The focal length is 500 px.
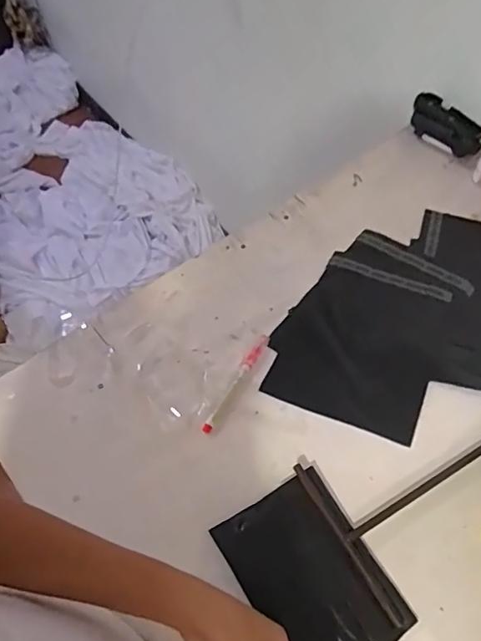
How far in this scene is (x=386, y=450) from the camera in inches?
21.98

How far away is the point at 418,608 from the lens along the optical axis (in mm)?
466

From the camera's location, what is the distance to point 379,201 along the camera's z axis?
2.437 feet

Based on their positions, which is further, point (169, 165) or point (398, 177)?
point (169, 165)

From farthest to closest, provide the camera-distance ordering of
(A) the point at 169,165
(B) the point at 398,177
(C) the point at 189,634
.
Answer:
1. (A) the point at 169,165
2. (B) the point at 398,177
3. (C) the point at 189,634

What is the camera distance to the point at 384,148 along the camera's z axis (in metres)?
0.803

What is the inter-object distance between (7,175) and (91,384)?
1.670 meters

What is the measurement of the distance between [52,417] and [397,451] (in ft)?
1.310

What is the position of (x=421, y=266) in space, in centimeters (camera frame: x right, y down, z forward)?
(24.0, -6.8, 68.5)

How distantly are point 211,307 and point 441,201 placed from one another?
368 millimetres

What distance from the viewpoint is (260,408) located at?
22.83 inches

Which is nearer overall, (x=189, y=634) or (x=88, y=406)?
(x=189, y=634)

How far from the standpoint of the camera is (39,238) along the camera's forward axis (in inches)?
61.34

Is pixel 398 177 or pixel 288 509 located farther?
pixel 398 177

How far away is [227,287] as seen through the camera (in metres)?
0.674

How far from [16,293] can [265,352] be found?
1097mm

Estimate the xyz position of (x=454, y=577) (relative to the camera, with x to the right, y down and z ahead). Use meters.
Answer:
(0.218, 0.262, 0.484)

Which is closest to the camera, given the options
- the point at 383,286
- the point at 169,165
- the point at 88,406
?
the point at 88,406

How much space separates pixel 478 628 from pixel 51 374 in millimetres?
532

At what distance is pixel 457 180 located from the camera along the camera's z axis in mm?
769

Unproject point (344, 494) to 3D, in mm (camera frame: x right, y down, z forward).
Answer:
(113, 189, 526)

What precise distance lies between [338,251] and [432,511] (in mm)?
354

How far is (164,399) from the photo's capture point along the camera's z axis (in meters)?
0.578
